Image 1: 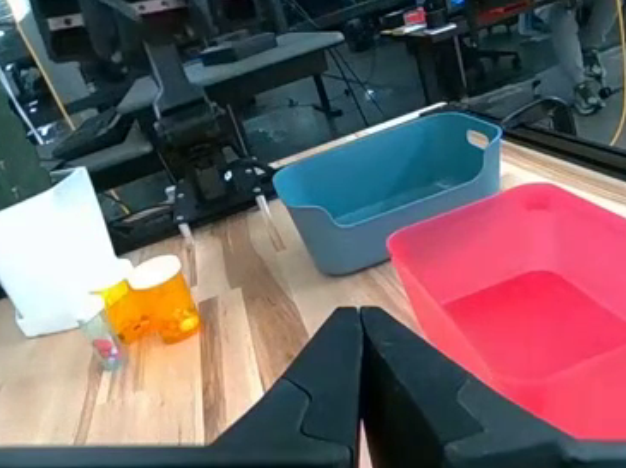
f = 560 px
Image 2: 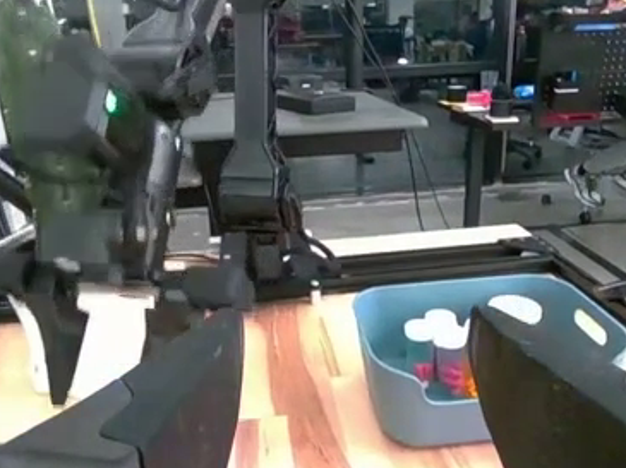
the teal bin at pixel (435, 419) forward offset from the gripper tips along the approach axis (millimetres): 242
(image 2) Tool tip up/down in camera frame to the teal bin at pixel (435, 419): down
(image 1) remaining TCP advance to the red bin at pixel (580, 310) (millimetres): 229
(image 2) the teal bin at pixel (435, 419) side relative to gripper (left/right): right
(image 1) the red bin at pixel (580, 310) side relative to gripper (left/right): right
